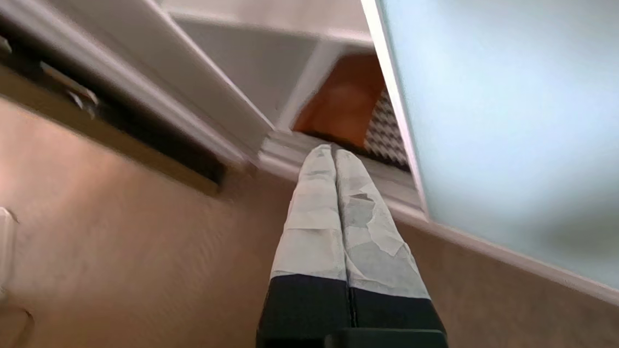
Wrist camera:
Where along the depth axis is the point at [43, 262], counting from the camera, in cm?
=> around 123.6 cm
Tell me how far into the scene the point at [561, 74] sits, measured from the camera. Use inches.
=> around 9.3 in
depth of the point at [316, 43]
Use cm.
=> around 99.1 cm
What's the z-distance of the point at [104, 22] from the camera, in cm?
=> around 54.0 cm
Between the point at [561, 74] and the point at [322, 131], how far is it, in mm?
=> around 617 mm
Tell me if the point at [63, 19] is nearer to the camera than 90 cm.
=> yes
